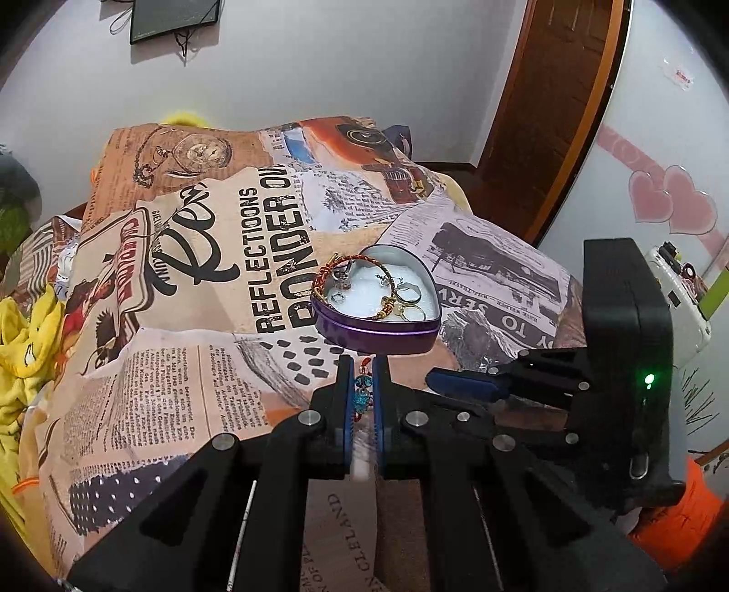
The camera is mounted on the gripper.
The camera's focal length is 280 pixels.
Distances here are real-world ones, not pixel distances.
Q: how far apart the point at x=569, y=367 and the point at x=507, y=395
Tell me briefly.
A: Roughly 4.4 centimetres.
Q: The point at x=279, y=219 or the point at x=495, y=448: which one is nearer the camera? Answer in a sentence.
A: It looks like the point at x=495, y=448 is nearer.
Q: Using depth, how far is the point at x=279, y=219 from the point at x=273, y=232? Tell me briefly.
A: Around 2.4 centimetres.
